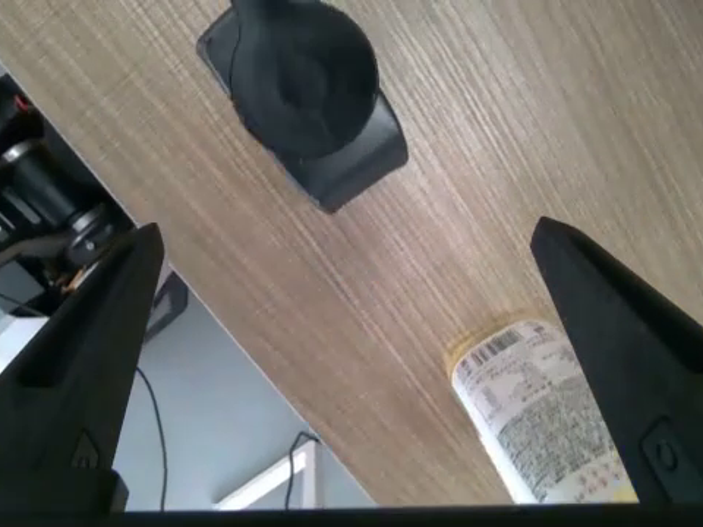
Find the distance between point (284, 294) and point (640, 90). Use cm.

20

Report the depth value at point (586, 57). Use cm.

23

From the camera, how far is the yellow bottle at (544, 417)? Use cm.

18

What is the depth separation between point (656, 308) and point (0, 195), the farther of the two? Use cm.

60

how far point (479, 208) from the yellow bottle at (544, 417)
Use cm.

11

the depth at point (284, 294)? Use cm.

25

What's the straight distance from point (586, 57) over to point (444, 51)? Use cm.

7

